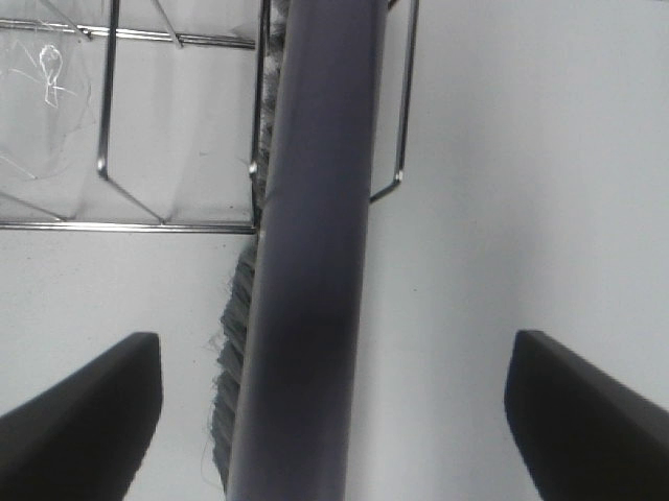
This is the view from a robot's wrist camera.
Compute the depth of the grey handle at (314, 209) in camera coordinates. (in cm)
about 14.6 centimeters
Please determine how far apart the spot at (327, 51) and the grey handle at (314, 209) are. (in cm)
about 4.6 centimeters
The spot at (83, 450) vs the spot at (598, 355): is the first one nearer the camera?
yes
